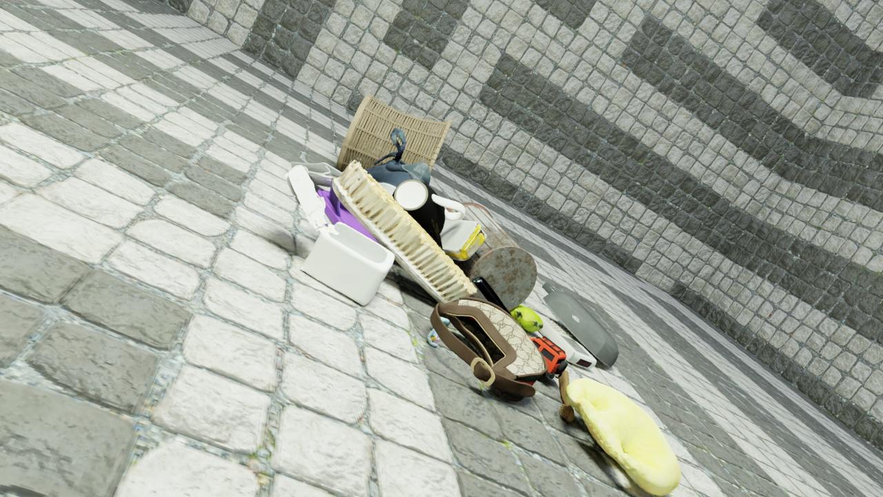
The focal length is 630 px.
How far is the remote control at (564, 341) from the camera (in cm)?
110.9
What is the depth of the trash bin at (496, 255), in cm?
111.2
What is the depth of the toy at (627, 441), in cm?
76.7
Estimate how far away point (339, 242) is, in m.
0.757
